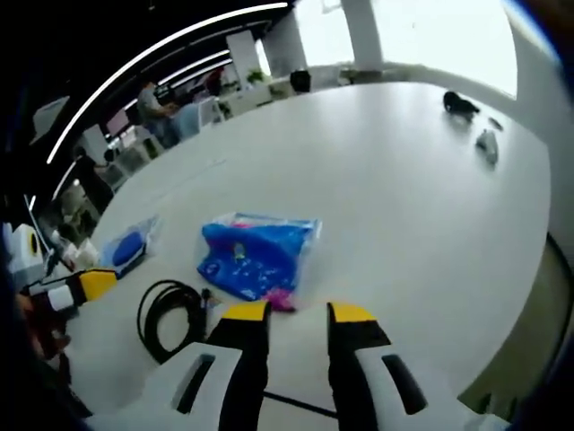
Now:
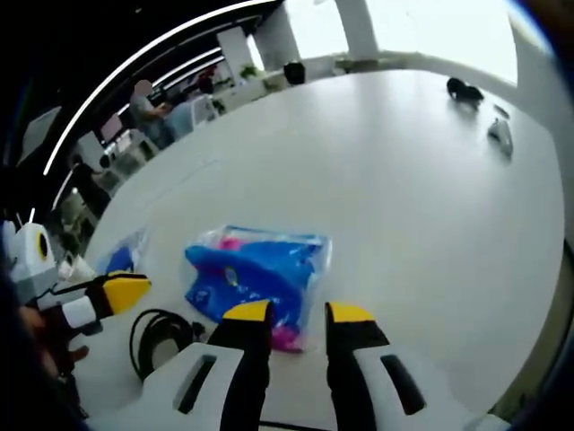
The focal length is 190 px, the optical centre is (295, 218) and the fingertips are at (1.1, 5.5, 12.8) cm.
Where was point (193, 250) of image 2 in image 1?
[209, 227]
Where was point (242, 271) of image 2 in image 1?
[250, 246]
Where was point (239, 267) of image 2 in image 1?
[247, 242]
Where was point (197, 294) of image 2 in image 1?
[208, 267]
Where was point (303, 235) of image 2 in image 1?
[301, 220]
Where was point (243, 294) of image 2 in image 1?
[249, 265]
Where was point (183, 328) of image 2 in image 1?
[193, 296]
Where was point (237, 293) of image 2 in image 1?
[243, 265]
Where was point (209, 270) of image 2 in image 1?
[220, 247]
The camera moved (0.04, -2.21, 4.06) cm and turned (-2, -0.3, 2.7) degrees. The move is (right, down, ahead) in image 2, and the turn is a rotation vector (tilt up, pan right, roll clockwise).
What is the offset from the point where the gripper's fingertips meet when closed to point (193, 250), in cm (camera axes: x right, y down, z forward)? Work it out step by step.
Same point in image 1: (209, 227)
Lens distortion: too large to triangulate
Depth: about 15.6 cm
Right of the camera: about -9.5 cm
Down from the camera: about 3.0 cm
Offset = (right, down, depth) - fingertips = (-9.5, 3.0, 15.6) - (1.1, 5.5, 12.8) = (-10.6, -2.5, 2.8) cm
Is that point where the fingertips would close? no
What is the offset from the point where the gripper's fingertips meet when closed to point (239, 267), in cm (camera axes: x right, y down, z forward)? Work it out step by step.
Same point in image 1: (247, 242)
Lens distortion: small
Corrected for the turn = (247, 242) rotated by (2, 0.3, -2.7) degrees = (249, 237)
Disparity in y = 237 - 267 = -30 px
Pixels from centre = 237 - 218 = 19 px
Depth = (focal length * move down - pixels from centre * move ahead) / disparity = (190 * (-2.21) - 19 * 4.06) / (-30) = (-419.9 - 77.14) / (-30) = -497.04 / (-30) = 16.6 cm
Right of the camera: about -5.2 cm
Down from the camera: about 4.5 cm
Offset = (right, down, depth) - fingertips = (-5.2, 4.5, 16.6) - (1.1, 5.5, 12.8) = (-6.3, -1.0, 3.8) cm
Is that point where the fingertips would close? no
